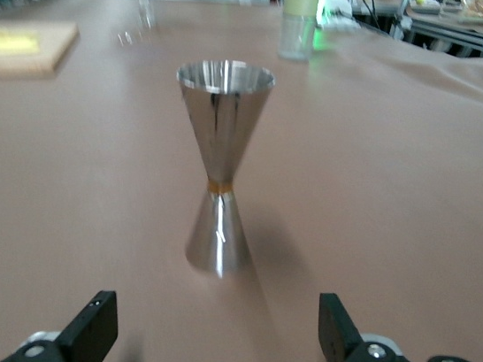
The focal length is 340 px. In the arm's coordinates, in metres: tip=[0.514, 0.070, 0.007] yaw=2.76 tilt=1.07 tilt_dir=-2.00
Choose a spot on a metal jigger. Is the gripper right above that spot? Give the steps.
Metal jigger: pixel (225, 92)
Spot straight below the gripper: (218, 324)
Gap right in the image ≈ -0.002 m
Gap up in the image ≈ 0.046 m
Image right, in the arm's axes = (cos(yaw), sin(yaw)) = (cos(2.76), sin(2.76)) = (-0.928, 0.372)
Image up, in the arm's axes = (-sin(yaw), cos(yaw)) = (-0.372, -0.928)
Move = gap right × image right + gap up × image up = -0.002 × (-0.928, 0.372) + 0.046 × (-0.372, -0.928) = (-0.015, -0.043) m
Goal = tip + move = (0.514, 0.070) + (-0.015, -0.043) = (0.499, 0.027) m
Distance to move = √((-0.015)² + (-0.043)²) = 0.046 m
Lined up (within 0.02 m)? 0.046 ≥ 0.02, so no
